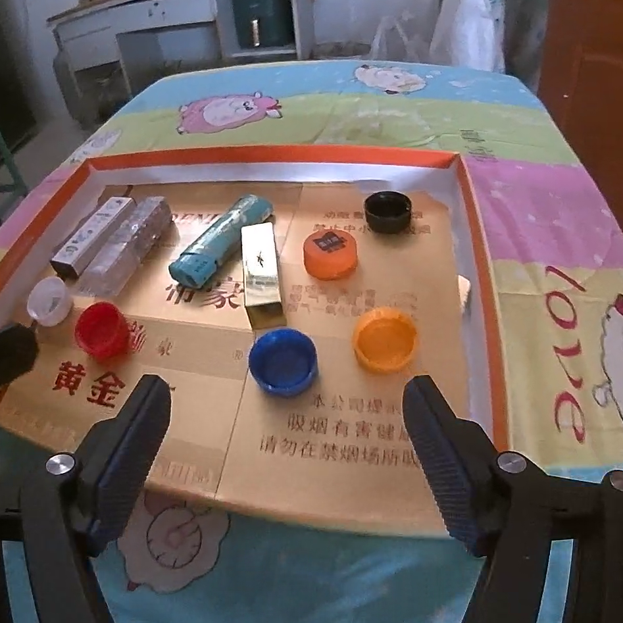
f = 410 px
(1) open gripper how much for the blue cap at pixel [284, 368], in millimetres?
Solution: About 30 millimetres
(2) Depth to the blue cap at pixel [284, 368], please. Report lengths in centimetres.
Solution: About 17.7 centimetres
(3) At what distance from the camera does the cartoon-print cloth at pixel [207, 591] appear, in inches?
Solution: About 4.7 inches
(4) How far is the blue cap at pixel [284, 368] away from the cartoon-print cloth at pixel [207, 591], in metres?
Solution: About 0.103 metres
